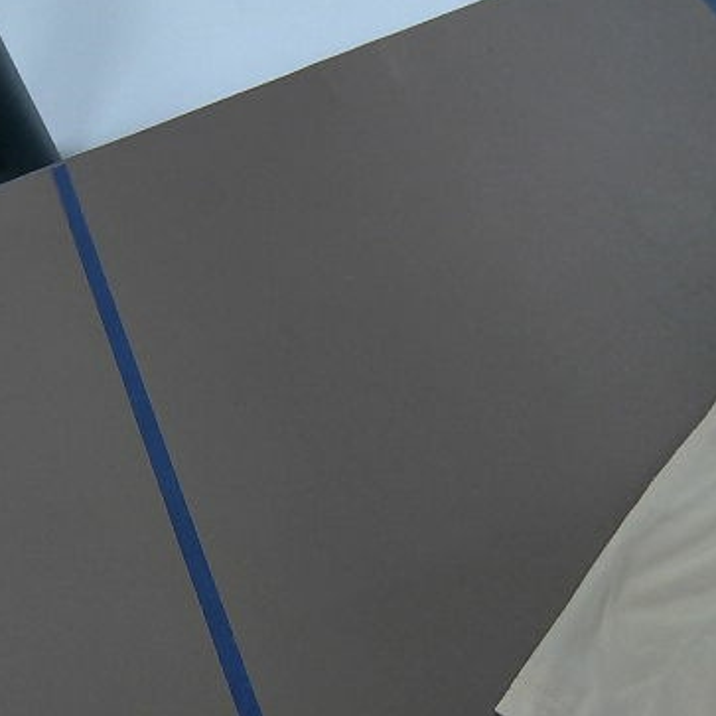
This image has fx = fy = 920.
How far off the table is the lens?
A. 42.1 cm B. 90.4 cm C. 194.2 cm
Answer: A
